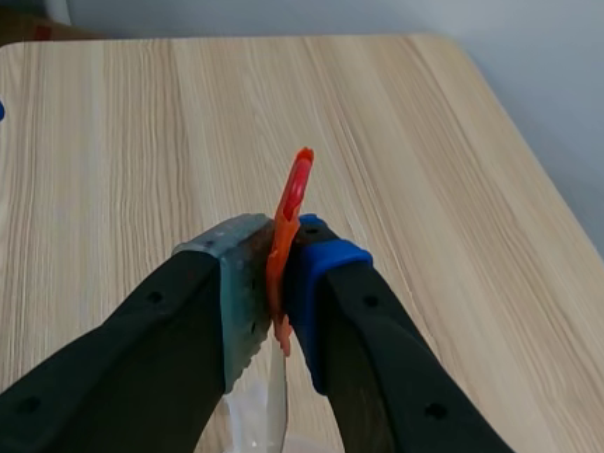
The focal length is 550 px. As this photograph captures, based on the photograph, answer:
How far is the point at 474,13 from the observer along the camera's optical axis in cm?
71.0

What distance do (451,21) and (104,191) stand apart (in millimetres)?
503

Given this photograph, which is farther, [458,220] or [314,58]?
[314,58]

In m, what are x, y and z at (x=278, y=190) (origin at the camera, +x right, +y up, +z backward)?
(-0.023, 0.036, -0.549)

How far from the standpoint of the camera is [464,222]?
55.3 centimetres

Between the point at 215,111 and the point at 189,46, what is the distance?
0.116m

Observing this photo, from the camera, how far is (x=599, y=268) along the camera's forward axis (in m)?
0.536

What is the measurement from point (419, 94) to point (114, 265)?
40.9 centimetres

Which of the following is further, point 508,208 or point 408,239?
point 508,208

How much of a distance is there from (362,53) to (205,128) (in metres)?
0.243

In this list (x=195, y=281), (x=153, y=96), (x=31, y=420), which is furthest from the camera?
(x=153, y=96)

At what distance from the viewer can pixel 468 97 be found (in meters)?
0.675

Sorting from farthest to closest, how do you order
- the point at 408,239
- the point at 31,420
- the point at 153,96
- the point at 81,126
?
1. the point at 153,96
2. the point at 81,126
3. the point at 408,239
4. the point at 31,420

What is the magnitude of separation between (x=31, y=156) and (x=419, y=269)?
15.28 inches

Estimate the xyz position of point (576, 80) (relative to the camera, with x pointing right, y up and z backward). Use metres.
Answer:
(0.374, 0.199, -0.722)

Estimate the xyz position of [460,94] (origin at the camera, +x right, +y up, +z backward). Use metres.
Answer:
(0.199, 0.165, -0.676)

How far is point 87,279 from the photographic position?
467mm

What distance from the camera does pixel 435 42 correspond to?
73.6 cm

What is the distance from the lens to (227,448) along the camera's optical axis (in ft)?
1.307

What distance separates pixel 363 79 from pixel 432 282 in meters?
0.290

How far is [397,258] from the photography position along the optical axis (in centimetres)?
51.6

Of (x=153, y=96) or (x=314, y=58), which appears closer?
(x=153, y=96)

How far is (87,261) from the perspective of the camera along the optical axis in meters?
0.478
